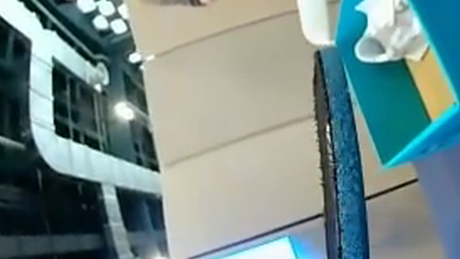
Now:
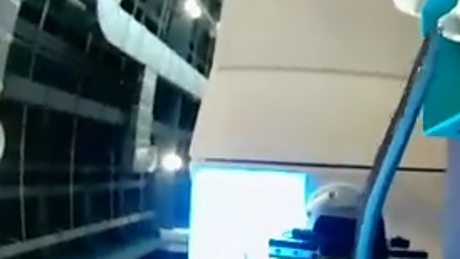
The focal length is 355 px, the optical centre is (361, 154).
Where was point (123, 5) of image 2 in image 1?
[58, 132]
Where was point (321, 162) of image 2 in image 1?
[298, 219]
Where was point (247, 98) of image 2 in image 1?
[205, 184]
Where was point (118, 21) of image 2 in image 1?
[59, 148]
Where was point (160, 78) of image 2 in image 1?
[119, 189]
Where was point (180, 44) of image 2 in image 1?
[125, 150]
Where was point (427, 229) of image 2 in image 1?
[425, 240]
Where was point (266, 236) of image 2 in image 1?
out of view
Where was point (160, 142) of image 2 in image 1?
[142, 250]
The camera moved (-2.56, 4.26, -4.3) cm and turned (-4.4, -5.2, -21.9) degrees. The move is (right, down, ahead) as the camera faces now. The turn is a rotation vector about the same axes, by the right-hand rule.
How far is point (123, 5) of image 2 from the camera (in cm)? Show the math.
In image 1: (58, 132)
Lens distortion: too large to triangulate
Depth ≈ 418.1 cm
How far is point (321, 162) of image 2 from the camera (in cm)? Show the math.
In image 1: (298, 219)
Lens distortion: small
With the camera's turn undone = (298, 219) rotated by (4.4, 5.2, 21.9) degrees = (316, 170)
Parallax in y = 170 - 162 = 8 px, too small to triangulate
Depth ≈ 202.7 cm
